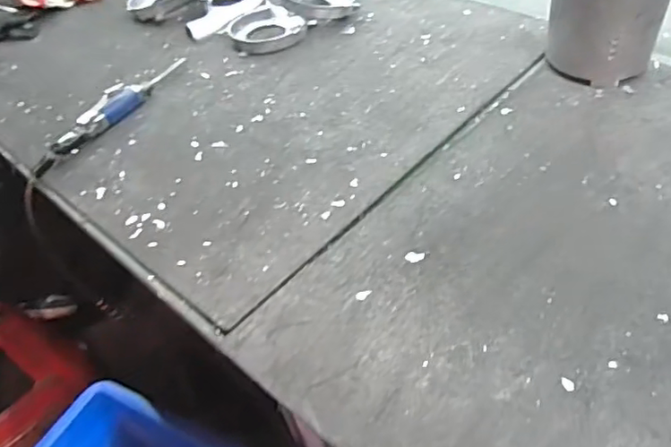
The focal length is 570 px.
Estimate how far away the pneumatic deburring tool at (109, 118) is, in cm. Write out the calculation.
Edges: (32, 174), (186, 59)
True size across the line of sight ~ 32.0 cm
Size in the image = sqrt((186 - 32)**2 + (174 - 59)**2) = 192 px
Distance from the camera = focal length * true size / size in the image = 570 * 32.0 / 192 = 95.0 cm
